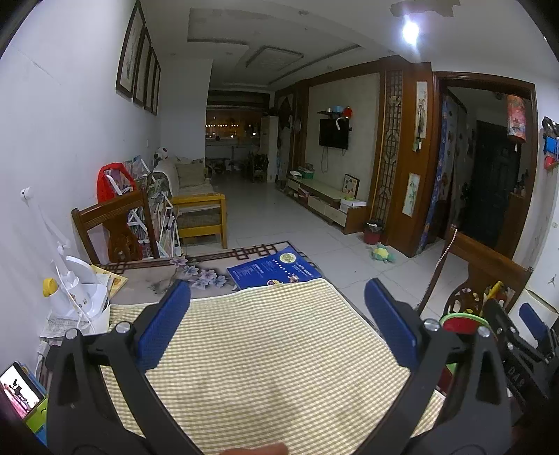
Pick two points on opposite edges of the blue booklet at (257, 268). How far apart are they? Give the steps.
Actual span ≈ 26.9 cm
Edge pixels: (228, 272), (308, 263)
Span in pixels = sqrt((308 - 228)^2 + (272 - 263)^2) = 81 px
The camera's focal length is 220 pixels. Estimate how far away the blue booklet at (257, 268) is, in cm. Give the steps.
Distance from the camera = focal length * actual span / span in pixels = 220 * 26.9 / 81 = 73.1 cm
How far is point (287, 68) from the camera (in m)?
3.248
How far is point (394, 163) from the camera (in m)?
2.265
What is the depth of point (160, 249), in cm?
107.1
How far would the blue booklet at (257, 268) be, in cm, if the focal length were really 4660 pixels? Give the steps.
Distance from the camera = focal length * actual span / span in pixels = 4660 * 26.9 / 81 = 1547.6 cm
